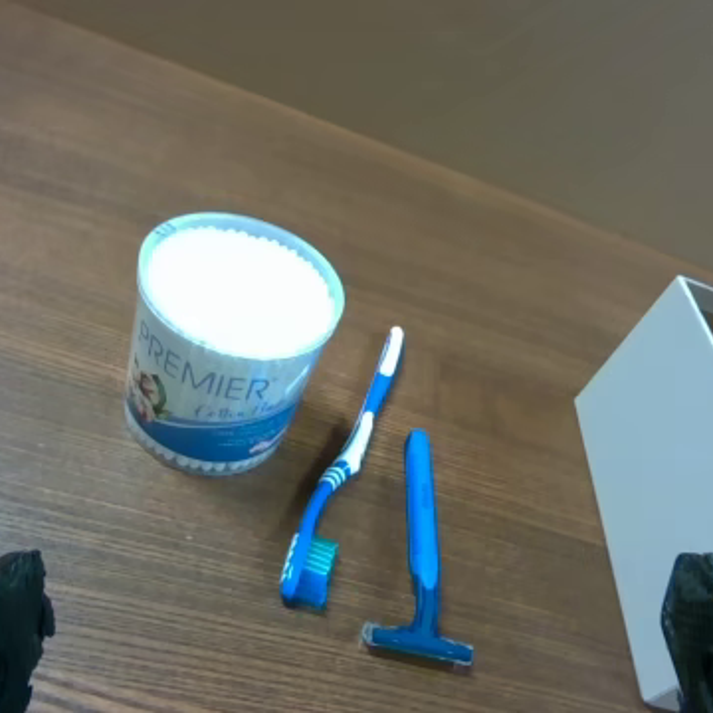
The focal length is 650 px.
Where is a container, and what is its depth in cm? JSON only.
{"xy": [232, 323], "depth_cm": 23.1}
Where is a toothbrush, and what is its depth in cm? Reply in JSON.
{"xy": [311, 551], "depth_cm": 25.4}
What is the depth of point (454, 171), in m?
0.596
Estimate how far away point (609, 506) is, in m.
0.334
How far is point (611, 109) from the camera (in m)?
0.552
